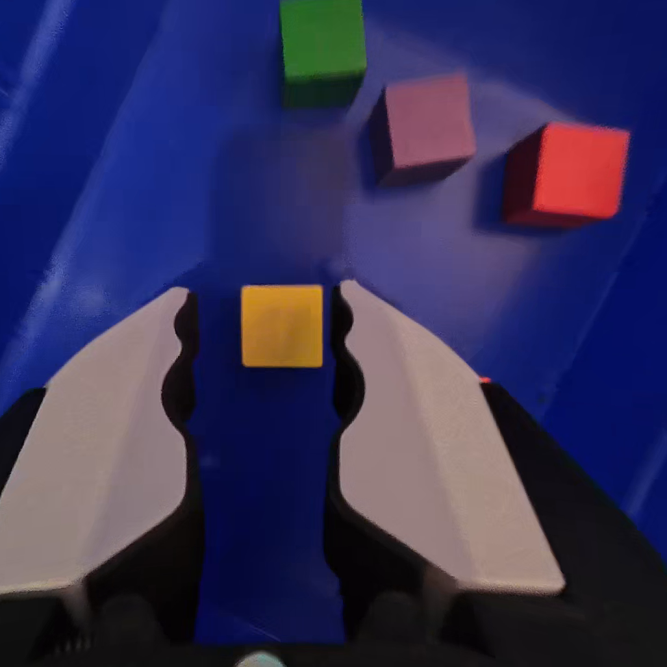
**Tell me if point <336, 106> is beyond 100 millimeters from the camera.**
Yes.

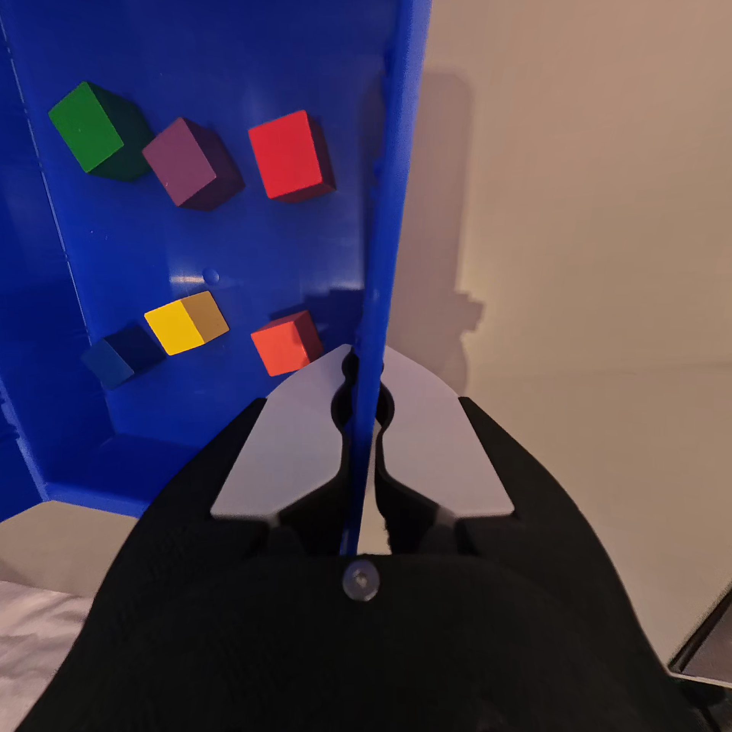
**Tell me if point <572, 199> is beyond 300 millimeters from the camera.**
No.

